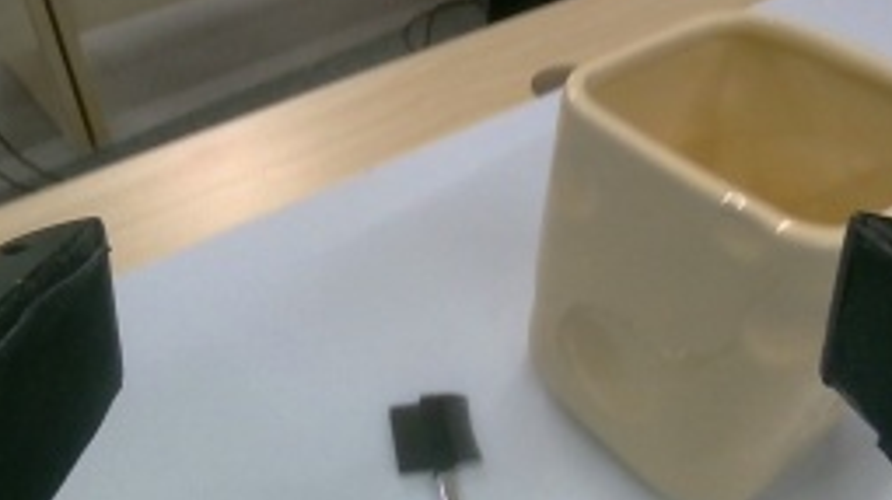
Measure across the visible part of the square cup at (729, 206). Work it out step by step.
True size ≈ 12.7 cm
Opposite edges: (587, 428), (837, 40)
Apparent size = √((837 − 587)² + (428 − 40)²) = 462 px
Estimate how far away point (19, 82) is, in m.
1.384
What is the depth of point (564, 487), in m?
0.218
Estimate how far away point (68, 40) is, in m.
1.340
